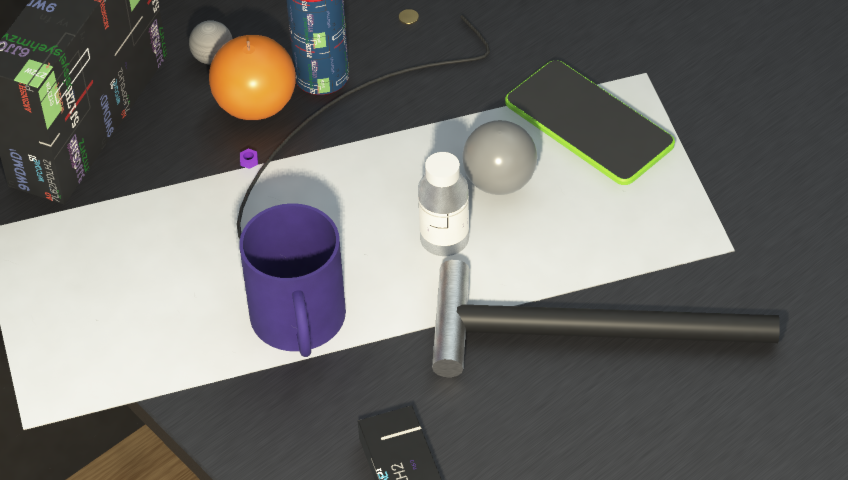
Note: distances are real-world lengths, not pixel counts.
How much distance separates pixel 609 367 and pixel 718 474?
0.141 metres

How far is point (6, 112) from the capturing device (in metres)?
2.016

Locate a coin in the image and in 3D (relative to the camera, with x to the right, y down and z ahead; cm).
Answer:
(408,16), at (-1.5, -22.2, 223.3)

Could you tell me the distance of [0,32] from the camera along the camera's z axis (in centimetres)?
235.4

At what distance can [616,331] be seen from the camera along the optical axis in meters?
1.957

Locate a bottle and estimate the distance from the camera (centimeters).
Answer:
(443, 206), 198.4 centimeters

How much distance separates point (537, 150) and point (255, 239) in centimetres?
31.0

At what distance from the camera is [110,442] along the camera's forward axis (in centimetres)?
295.6

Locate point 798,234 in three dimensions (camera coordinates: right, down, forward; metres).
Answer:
(0.341, -0.005, 2.044)

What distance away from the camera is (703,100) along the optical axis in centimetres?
215.3

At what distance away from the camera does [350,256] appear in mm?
2041

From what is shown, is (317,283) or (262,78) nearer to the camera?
(317,283)

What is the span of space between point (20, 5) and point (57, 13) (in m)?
0.340

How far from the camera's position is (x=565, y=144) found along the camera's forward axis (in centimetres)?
211.3

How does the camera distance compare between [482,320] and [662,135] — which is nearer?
[482,320]

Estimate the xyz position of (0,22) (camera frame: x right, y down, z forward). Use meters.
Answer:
(-0.442, -0.227, 2.345)

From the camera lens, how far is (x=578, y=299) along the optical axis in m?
2.004

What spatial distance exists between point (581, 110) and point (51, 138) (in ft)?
1.637

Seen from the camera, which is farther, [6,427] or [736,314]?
[6,427]
